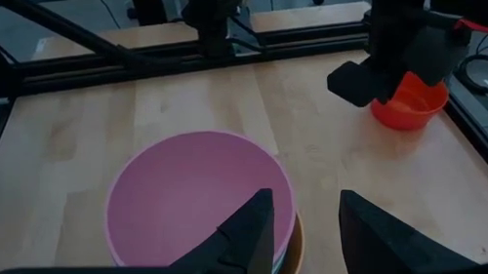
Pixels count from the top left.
* **claw tip to the pink bowl located at [190, 178] distance (cm):** 22.5
